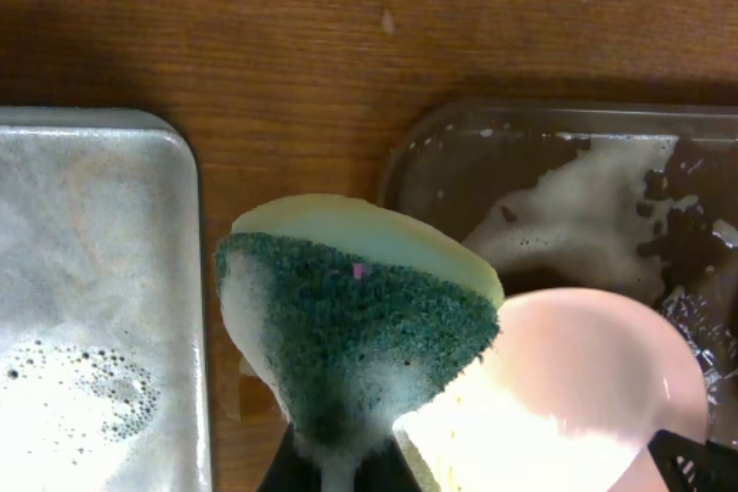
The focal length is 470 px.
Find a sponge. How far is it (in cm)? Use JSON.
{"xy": [360, 296], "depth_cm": 7.4}
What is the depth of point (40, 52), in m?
0.202
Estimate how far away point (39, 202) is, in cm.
21.4
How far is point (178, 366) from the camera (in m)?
0.239
